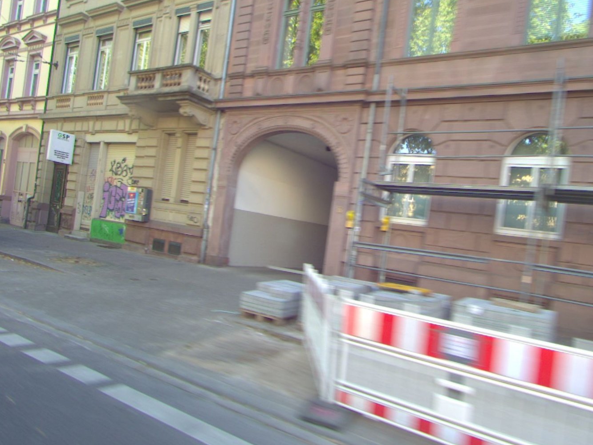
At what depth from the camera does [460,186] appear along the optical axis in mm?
7411

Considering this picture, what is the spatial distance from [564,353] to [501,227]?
2690 millimetres

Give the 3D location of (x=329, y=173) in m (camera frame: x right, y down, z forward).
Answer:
(1.33, -1.83, 17.12)

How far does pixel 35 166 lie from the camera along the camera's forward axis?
20172mm

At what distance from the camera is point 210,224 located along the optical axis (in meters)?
13.1

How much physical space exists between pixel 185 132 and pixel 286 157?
3.27 meters

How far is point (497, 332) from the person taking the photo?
18.0ft

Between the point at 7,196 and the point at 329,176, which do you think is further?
the point at 7,196

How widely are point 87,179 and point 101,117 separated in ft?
7.96

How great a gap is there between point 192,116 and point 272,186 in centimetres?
321

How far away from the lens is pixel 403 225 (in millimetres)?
9717

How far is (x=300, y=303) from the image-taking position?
707 centimetres

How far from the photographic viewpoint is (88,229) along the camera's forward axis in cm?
1739

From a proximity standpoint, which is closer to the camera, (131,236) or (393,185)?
(393,185)

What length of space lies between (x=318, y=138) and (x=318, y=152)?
3350 millimetres

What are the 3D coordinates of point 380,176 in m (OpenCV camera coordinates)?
(1.69, -0.89, 8.68)

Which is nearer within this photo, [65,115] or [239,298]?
[239,298]

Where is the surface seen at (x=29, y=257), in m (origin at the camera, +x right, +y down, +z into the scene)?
(-6.45, 0.84, 11.30)

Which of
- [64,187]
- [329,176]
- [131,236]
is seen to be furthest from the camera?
[64,187]

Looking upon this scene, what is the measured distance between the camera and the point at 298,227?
15.8m

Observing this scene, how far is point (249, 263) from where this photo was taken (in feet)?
45.6

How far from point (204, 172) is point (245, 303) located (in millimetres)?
6977

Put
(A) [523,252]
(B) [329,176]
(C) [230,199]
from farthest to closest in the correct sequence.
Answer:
(B) [329,176] > (C) [230,199] > (A) [523,252]
